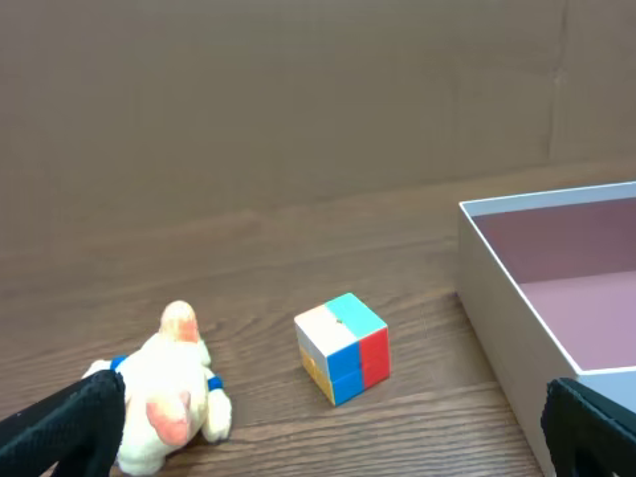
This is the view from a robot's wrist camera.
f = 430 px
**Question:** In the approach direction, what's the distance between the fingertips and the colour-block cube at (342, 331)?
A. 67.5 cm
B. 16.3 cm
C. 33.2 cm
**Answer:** B

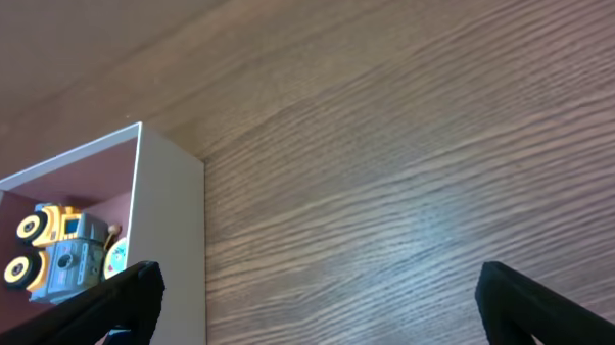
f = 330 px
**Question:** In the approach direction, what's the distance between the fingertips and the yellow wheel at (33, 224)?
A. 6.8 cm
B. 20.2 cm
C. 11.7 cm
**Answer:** B

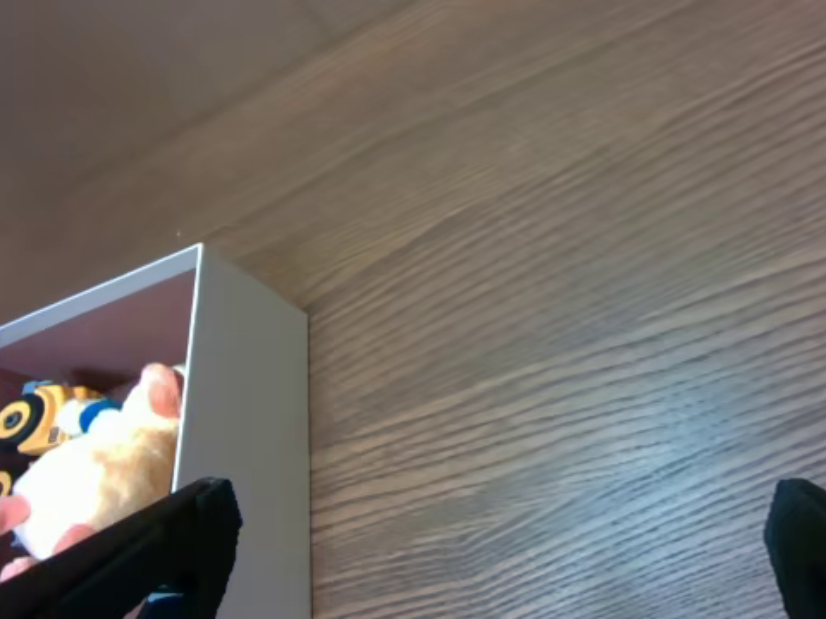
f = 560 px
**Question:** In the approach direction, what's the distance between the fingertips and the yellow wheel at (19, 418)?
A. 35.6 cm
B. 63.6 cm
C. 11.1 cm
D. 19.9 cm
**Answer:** D

